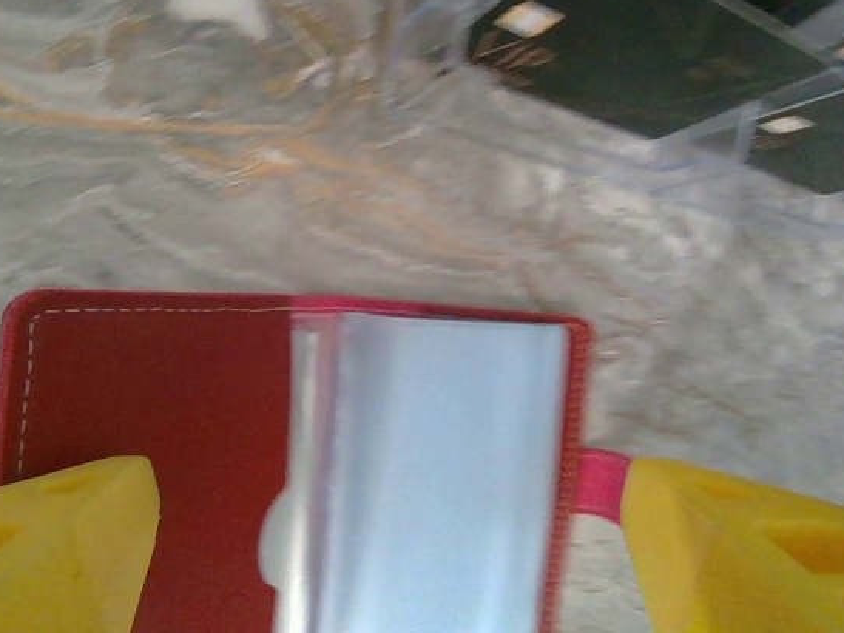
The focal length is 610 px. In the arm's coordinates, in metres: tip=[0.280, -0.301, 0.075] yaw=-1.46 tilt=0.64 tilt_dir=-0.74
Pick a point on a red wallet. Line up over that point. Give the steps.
Red wallet: pixel (176, 379)
Spot straight below the gripper: (289, 415)
Gap right in the image ≈ -0.024 m
Gap up in the image ≈ 0.012 m
Image right, in the arm's axes = (cos(yaw), sin(yaw)) = (cos(-1.46), sin(-1.46)) = (0.111, -0.994)
Image up, in the arm's axes = (-sin(yaw), cos(yaw)) = (0.994, 0.111)
Move = gap right * image right + gap up * image up = -0.024 * (0.111, -0.994) + 0.012 * (0.994, 0.111) = (0.009, 0.025) m
Target = tip + move = (0.280, -0.301) + (0.009, 0.025) = (0.289, -0.276) m
Distance to move = sqrt(0.009^2 + 0.025^2) = 0.027 m
Lined up to begin with (within 0.02 m)? 0.027 >= 0.02, so no
